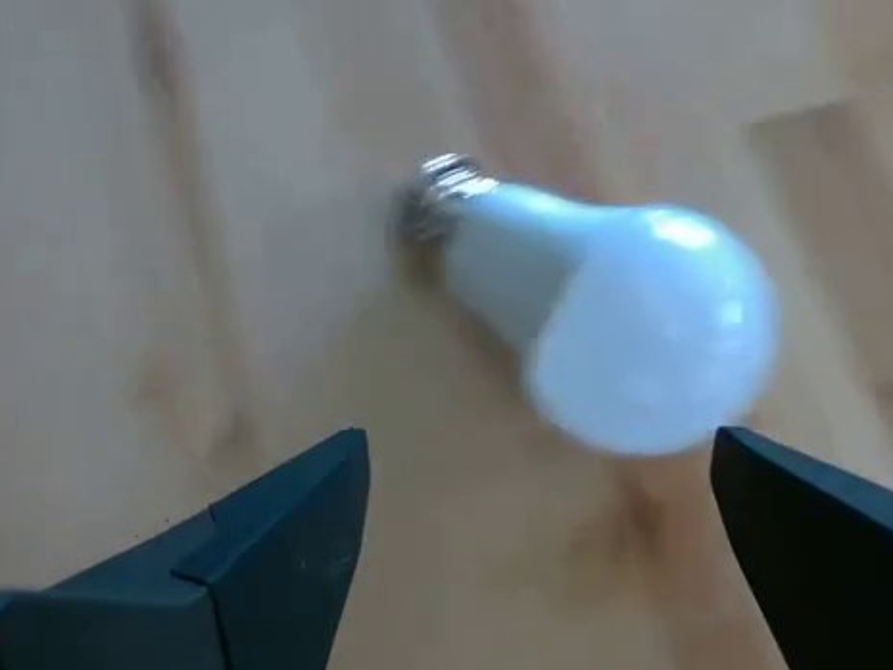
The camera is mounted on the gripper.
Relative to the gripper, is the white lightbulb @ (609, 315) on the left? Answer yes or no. no
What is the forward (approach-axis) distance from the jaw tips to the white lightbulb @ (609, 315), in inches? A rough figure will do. 1 inch
